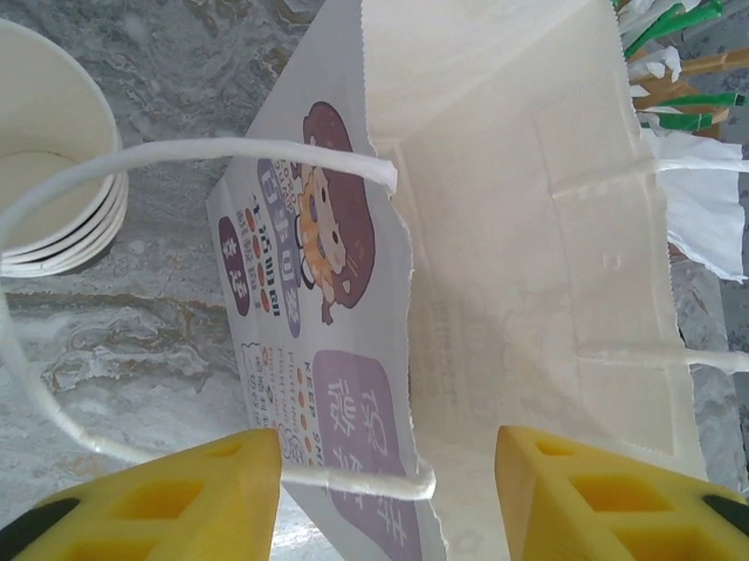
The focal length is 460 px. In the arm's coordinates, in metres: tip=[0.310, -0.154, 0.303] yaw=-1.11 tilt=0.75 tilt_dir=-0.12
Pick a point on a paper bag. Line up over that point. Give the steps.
Paper bag: at (495, 102)
Going straight down, the gripper lands at: (216, 382)
Error right in the image ≈ 0.100 m
Error up in the image ≈ 0.143 m
Image right, in the arm's axes = (cos(yaw), sin(yaw)) = (cos(-1.11), sin(-1.11)) = (0.445, -0.896)
Image up, in the arm's axes = (-sin(yaw), cos(yaw)) = (0.896, 0.445)
Move = error right × image right + error up × image up = 0.100 × (0.445, -0.896) + 0.143 × (0.896, 0.445) = (0.173, -0.026) m
Target = tip + move = (0.310, -0.154) + (0.173, -0.026) = (0.483, -0.180) m
Length of the move = √(0.173² + (-0.026)²) = 0.175 m
Lined up already (within 0.02 m)? 0.175 ≥ 0.02, so no
